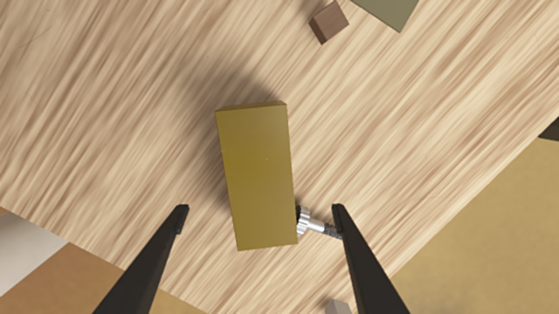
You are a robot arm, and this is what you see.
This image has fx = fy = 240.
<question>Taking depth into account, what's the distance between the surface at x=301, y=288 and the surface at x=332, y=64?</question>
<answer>0.245 m</answer>
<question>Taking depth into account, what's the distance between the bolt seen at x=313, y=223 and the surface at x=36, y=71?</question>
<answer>0.273 m</answer>
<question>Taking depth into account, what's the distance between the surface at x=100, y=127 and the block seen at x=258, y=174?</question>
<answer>0.152 m</answer>
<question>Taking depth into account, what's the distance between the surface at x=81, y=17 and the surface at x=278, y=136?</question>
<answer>0.183 m</answer>
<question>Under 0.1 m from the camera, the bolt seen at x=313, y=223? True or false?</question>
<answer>false</answer>
